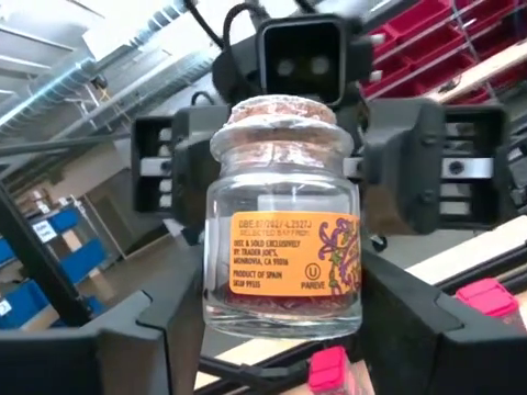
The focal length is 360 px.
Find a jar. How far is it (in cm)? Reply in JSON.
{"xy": [282, 280], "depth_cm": 7.8}
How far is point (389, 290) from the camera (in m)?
0.074
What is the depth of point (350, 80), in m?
0.190
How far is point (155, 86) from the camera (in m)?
4.351
